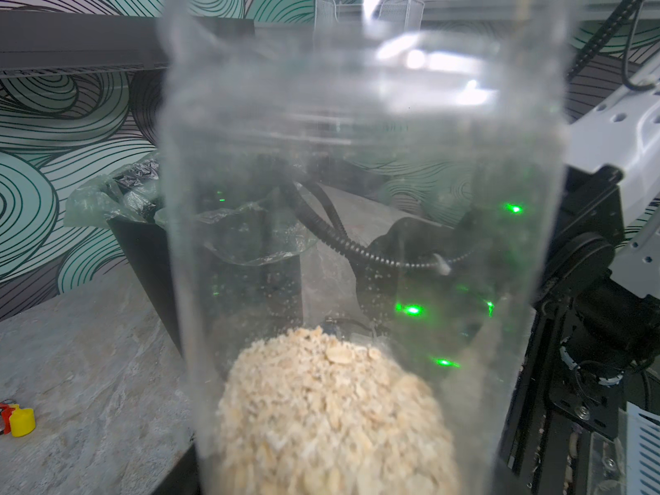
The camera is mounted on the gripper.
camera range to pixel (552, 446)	12 in
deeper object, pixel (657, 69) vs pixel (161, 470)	Pixel (161, 470)
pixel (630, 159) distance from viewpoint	7 in
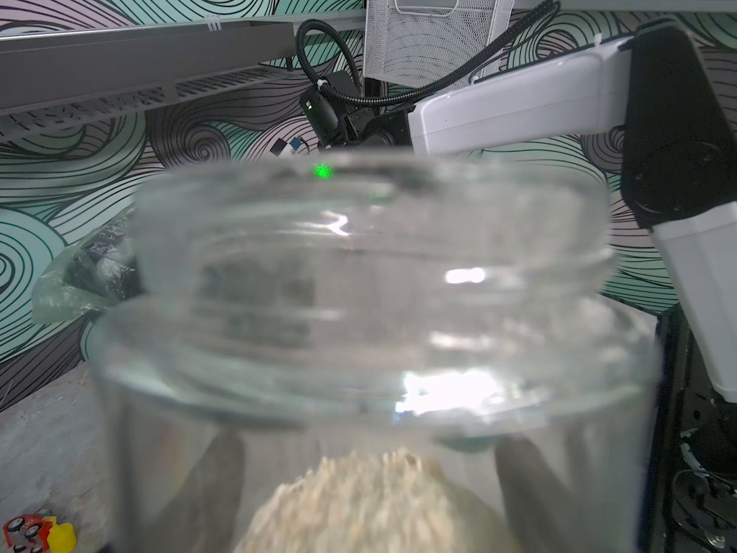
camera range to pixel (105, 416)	15 in
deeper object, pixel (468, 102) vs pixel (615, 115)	Pixel (468, 102)
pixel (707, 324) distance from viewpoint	10 in
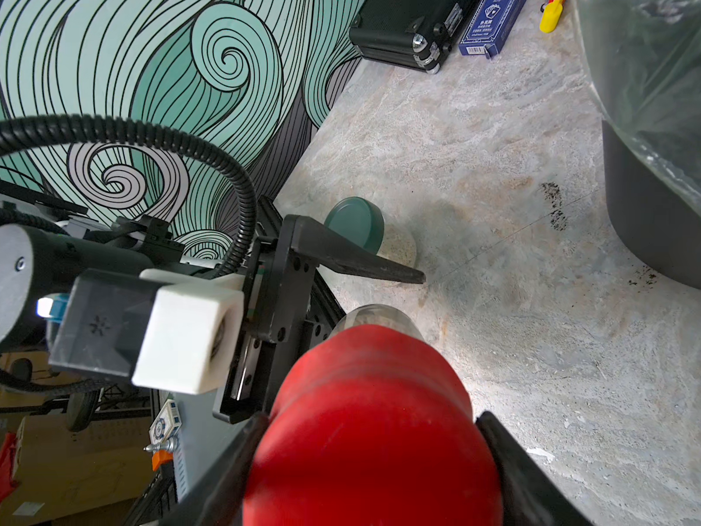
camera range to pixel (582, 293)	11 in
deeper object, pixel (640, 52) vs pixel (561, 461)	Pixel (561, 461)
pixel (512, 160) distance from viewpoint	14 in
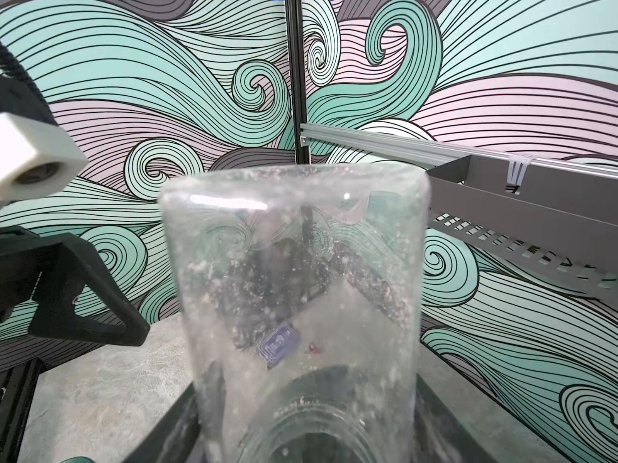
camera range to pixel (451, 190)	11 in
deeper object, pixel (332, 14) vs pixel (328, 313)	Pixel (332, 14)
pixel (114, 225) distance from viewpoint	23 in
